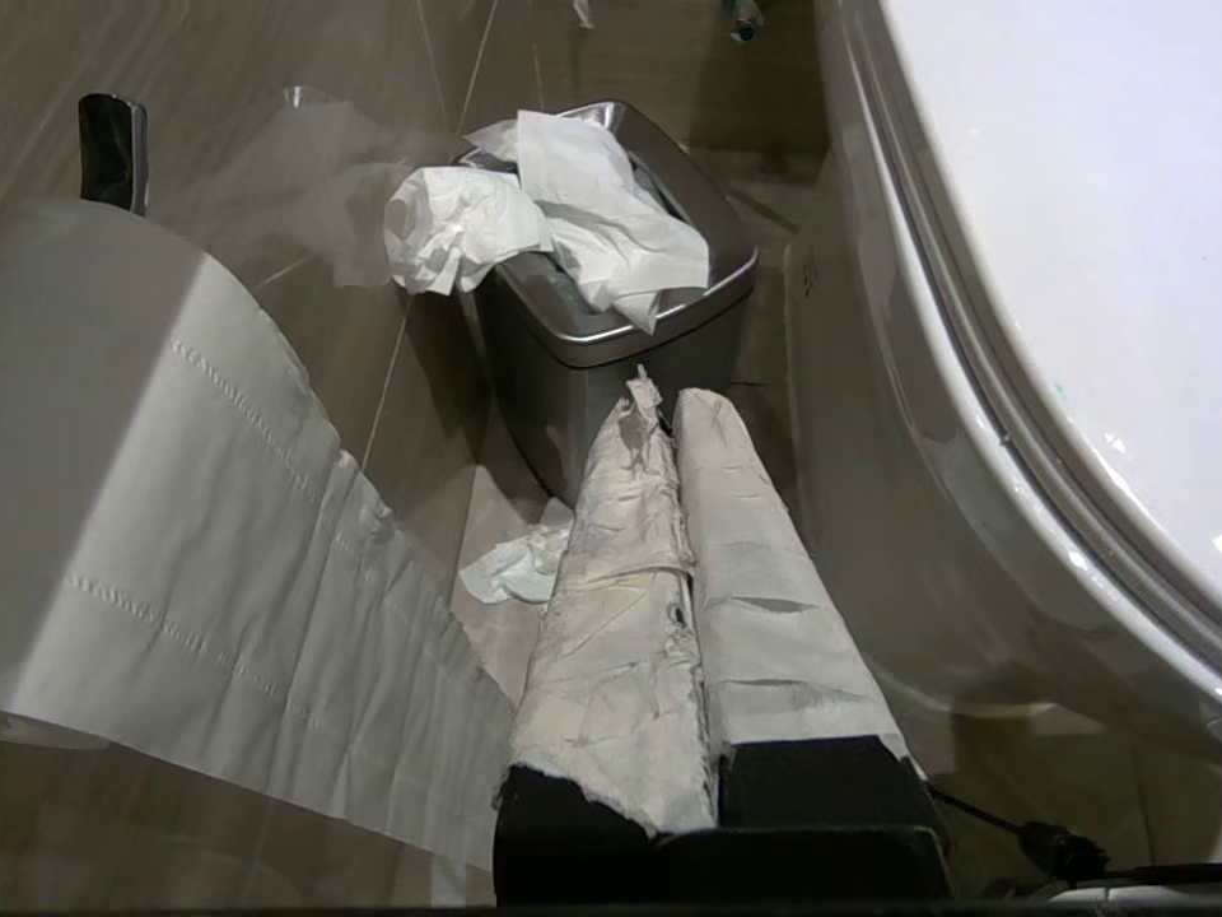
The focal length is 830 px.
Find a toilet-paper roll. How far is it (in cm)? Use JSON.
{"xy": [98, 555], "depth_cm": 15.3}
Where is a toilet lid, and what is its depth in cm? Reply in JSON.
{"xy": [1162, 138], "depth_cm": 40.2}
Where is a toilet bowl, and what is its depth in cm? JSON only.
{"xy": [1094, 265], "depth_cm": 36.8}
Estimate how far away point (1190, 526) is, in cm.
31.2
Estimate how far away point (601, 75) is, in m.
1.012
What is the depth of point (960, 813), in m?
0.674
